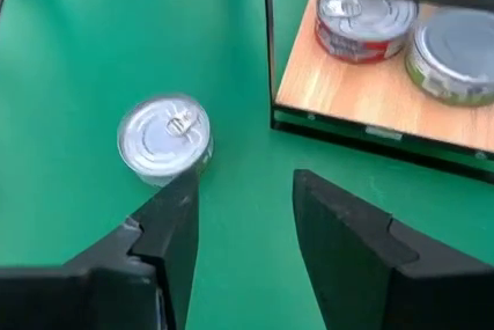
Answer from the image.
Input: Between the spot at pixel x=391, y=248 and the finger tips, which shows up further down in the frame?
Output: the spot at pixel x=391, y=248
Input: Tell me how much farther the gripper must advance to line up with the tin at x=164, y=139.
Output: 0.218 meters
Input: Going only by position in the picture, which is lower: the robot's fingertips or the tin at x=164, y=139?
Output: the robot's fingertips
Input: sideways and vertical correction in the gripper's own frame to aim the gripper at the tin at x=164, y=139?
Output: 0.052 meters left / 0.077 meters down
